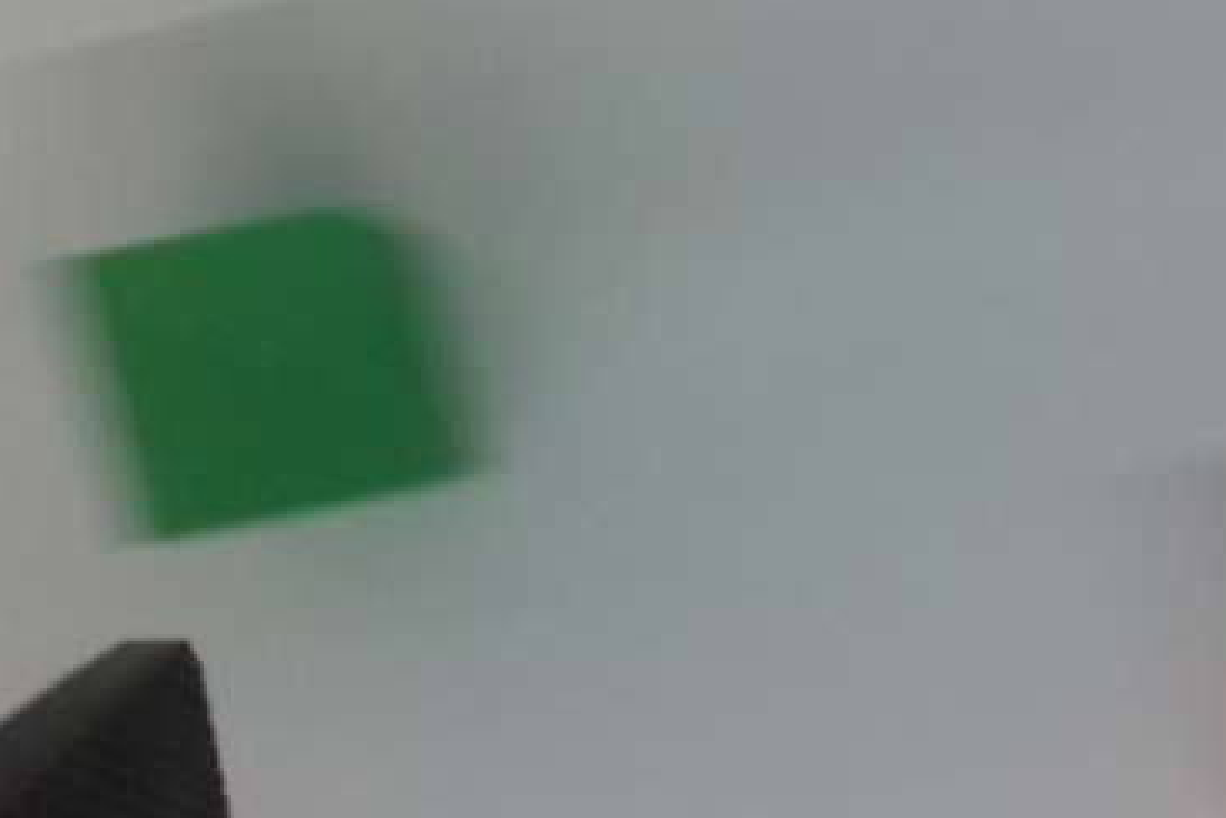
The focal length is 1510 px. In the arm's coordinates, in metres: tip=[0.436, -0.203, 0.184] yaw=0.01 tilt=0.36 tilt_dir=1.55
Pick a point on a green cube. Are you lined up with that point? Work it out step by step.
Green cube: at (268, 335)
Going straight down, the gripper lands at: (758, 512)
Gap right in the image ≈ -0.081 m
Gap up in the image ≈ 0.036 m
Image right, in the arm's axes = (cos(yaw), sin(yaw)) = (cos(0.01), sin(0.01)) = (1.000, 0.010)
Image up, in the arm's axes = (-sin(yaw), cos(yaw)) = (-0.010, 1.000)
Move = gap right × image right + gap up × image up = -0.081 × (1.000, 0.010) + 0.036 × (-0.010, 1.000) = (-0.081, 0.035) m
Goal = tip + move = (0.436, -0.203) + (-0.081, 0.035) = (0.355, -0.168) m
Distance to move = √((-0.081)² + 0.035²) = 0.088 m
Lined up (within 0.02 m)? 0.088 ≥ 0.02, so no
